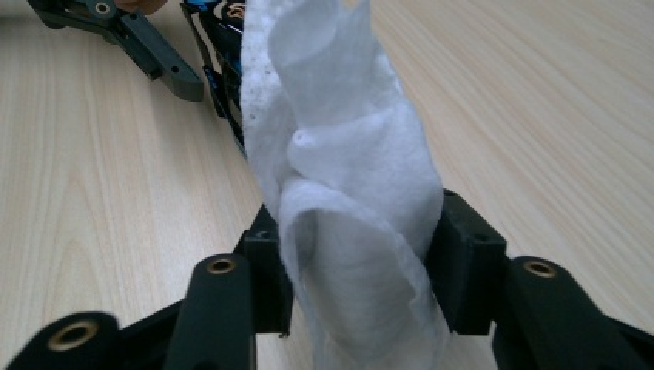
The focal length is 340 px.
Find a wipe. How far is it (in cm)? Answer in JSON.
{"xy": [340, 158], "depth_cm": 6.6}
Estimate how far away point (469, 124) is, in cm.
19.5
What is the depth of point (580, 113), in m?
0.197
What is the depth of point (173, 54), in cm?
14.7
